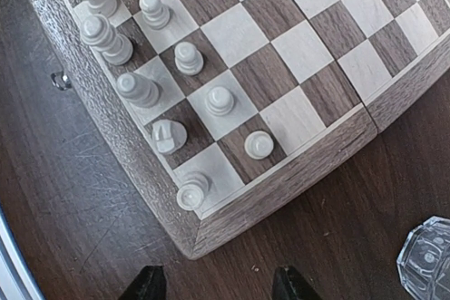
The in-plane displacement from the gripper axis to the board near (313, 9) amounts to 2.4 inches to the right and 3.1 inches up.
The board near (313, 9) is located 6.4 inches from the end effector's fingertips.
